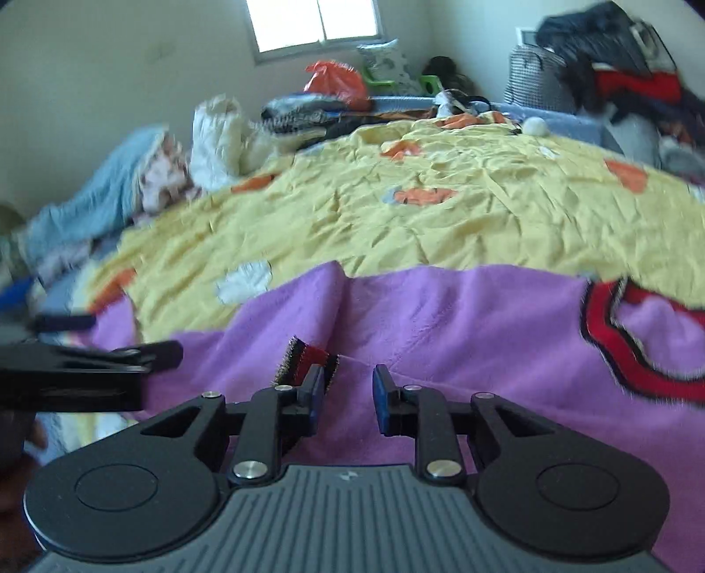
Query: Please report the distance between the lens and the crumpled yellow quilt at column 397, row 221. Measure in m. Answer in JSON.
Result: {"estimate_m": 0.35}
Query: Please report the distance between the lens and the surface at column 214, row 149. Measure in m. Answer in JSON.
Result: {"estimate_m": 0.64}
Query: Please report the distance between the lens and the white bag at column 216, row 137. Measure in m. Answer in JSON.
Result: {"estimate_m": 0.62}
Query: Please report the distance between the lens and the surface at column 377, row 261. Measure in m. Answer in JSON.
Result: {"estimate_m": 0.30}
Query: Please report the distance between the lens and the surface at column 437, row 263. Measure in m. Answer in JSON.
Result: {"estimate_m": 0.28}
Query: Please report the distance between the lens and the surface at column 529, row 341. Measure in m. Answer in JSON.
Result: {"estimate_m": 0.19}
